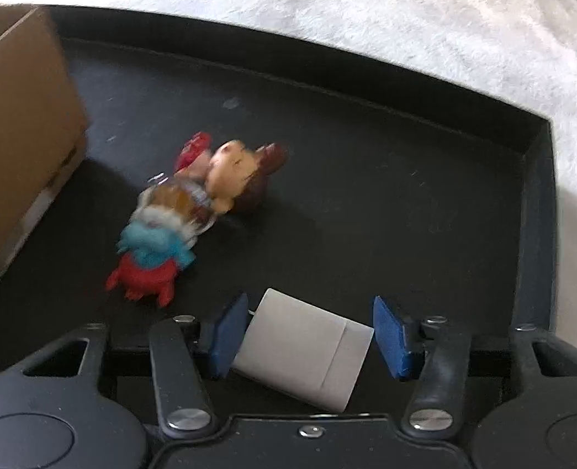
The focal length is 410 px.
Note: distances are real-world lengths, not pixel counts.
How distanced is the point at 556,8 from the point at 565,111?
21.4cm

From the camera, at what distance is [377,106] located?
0.740ft

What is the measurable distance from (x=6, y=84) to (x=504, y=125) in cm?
24.4

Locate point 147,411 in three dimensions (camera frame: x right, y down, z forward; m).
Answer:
(-0.049, 0.062, 0.128)

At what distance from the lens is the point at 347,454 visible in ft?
0.17

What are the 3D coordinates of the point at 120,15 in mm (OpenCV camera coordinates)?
(-118, -147, 236)

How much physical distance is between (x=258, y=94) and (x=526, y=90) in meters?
0.20

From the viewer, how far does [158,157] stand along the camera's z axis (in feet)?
0.67

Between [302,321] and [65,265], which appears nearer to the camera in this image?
[302,321]

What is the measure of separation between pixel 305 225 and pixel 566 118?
0.22 m

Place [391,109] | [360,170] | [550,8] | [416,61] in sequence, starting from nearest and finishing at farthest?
[360,170] → [391,109] → [416,61] → [550,8]

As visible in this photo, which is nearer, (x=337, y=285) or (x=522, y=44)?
(x=337, y=285)

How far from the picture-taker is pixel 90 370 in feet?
0.23

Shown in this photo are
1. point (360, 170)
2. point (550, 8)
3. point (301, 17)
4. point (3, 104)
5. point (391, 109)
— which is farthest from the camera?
point (550, 8)

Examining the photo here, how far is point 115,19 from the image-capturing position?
0.784 feet

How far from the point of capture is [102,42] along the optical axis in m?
0.26

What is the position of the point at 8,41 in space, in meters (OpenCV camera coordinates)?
(-0.110, -0.071, 0.118)

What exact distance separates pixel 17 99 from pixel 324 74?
164mm

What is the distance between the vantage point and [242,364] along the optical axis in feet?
0.41

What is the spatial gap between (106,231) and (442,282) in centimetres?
15.5

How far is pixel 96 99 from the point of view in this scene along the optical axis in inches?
9.04

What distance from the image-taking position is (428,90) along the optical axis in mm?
206

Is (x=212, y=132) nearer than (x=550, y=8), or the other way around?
(x=212, y=132)
